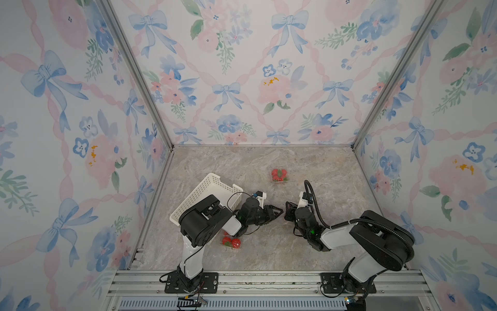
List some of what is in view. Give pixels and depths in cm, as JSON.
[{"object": "aluminium mounting rail", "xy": [243, 291], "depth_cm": 74.8}]
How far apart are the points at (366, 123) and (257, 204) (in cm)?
82.8
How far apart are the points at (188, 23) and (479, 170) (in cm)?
111.0
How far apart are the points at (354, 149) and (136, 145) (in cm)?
126.6
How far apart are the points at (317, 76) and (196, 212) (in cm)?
82.8
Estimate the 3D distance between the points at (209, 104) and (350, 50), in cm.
71.2
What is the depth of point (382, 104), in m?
1.002
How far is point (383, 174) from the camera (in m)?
1.010
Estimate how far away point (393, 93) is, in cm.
95.0
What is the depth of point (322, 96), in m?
1.013
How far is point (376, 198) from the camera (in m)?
1.063
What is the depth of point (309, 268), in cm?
79.8
